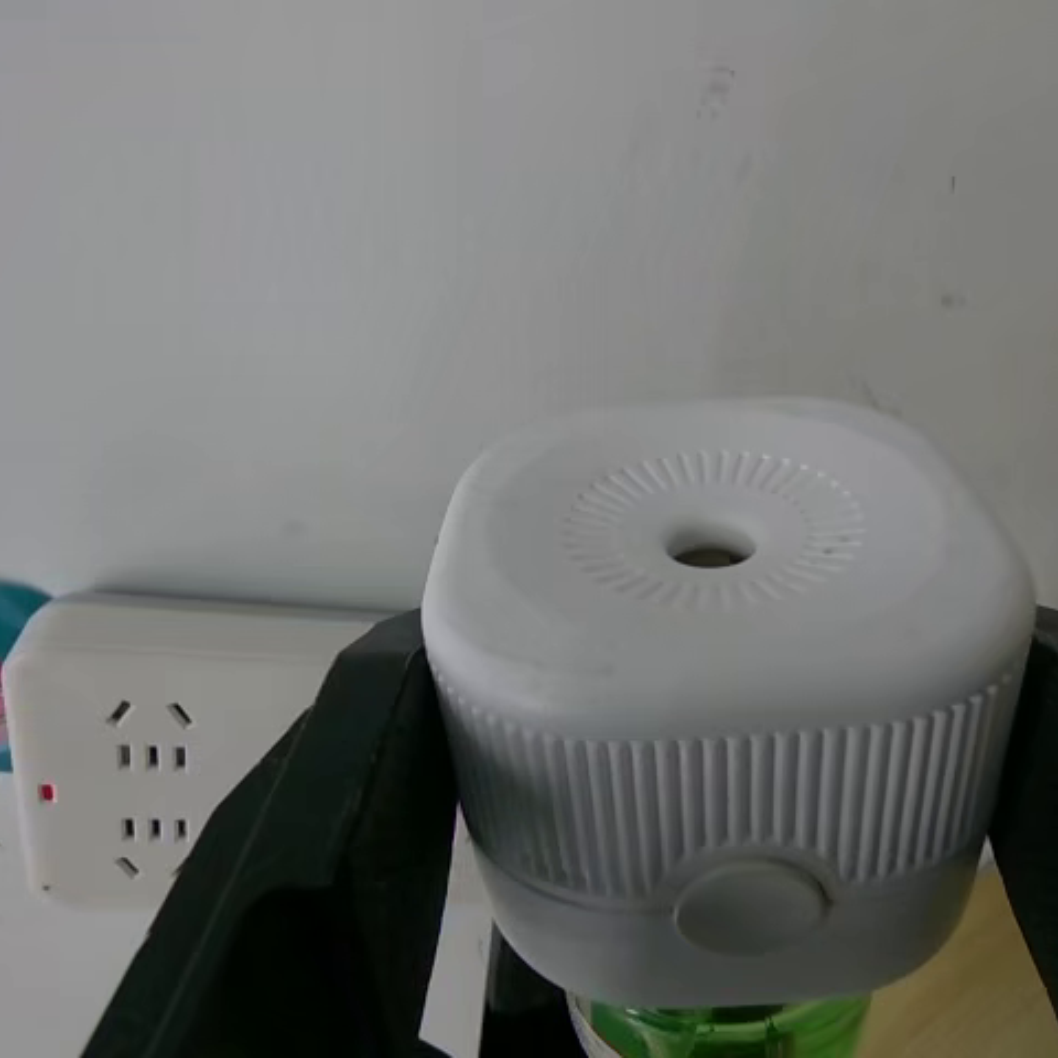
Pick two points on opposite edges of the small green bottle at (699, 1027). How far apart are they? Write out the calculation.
True size: about 3.3 cm
Endpoints: (576, 1027), (860, 1027)
Apparent size = 860 - 576 = 284 px
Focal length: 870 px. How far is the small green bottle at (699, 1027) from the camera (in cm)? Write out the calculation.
Depth = focal length * true size / apparent size = 870 * 3.3 / 284 = 10.1 cm
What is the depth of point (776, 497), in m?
0.091
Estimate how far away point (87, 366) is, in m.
0.184
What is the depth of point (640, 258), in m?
0.195
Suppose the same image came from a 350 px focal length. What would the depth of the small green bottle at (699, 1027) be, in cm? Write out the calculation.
Depth = focal length * true size / apparent size = 350 * 3.3 / 284 = 4.1 cm
